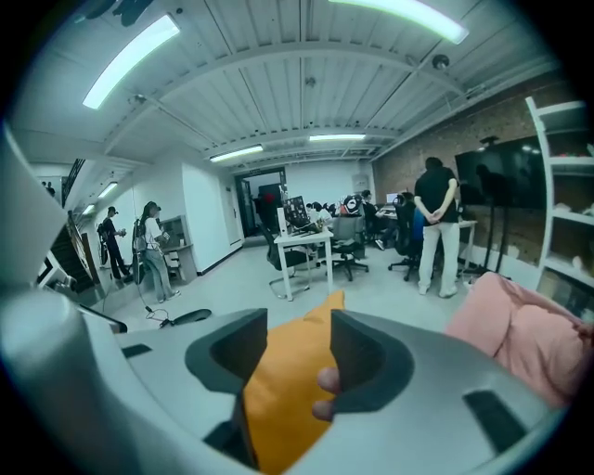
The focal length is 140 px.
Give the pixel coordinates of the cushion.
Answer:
[283,391]

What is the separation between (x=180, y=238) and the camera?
2308 mm

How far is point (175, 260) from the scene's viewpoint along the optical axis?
2128 millimetres

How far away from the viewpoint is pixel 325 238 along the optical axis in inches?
55.46

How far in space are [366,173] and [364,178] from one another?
222mm

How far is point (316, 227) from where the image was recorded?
4.890 feet

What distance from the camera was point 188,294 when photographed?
1.869 metres

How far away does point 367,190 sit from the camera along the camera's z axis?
3004 millimetres

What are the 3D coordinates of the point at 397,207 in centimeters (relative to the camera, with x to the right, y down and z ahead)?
(132.1, -44.0, 161.7)

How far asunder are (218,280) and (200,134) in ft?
9.465

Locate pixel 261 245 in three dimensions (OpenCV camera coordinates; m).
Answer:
(-1.285, 0.176, 4.729)

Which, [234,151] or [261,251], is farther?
[261,251]

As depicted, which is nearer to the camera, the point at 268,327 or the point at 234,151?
the point at 268,327

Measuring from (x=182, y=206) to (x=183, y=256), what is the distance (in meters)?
1.006

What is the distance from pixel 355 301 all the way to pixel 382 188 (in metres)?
3.960

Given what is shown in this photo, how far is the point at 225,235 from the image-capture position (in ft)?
12.232

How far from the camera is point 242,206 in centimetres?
476.4
